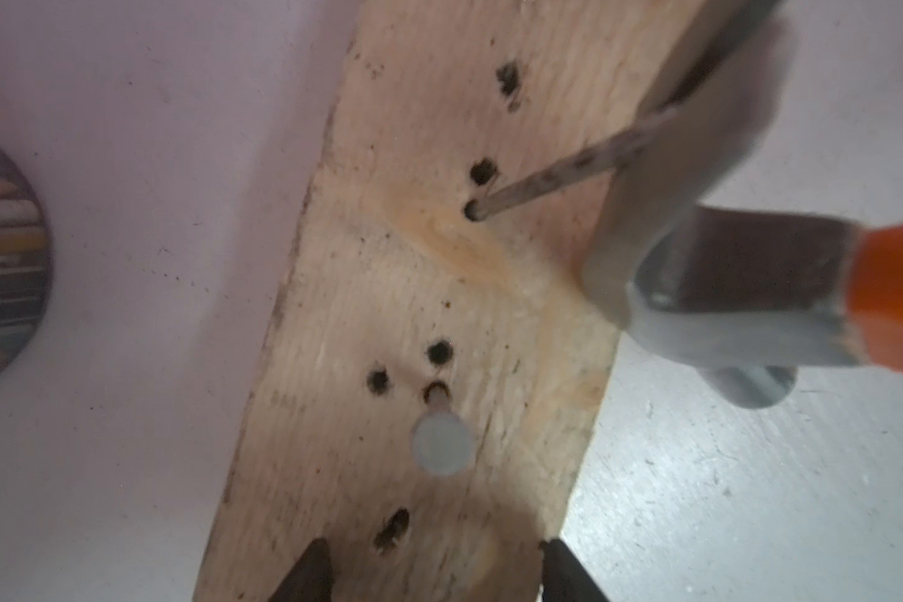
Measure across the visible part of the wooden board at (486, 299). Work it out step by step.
Actual span ≈ 7.8 cm
Edges: (295, 245), (617, 337)
Span in pixels = √((617 − 295)² + (337 − 245)²) = 335 px
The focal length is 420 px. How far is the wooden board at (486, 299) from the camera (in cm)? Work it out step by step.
Depth = focal length × actual span / span in pixels = 420 × 7.8 / 335 = 9.8 cm
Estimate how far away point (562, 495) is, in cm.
10.0
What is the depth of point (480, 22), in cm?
9.3
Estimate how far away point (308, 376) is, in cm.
9.7
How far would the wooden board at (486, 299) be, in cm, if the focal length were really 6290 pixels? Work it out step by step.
Depth = focal length × actual span / span in pixels = 6290 × 7.8 / 335 = 146.5 cm
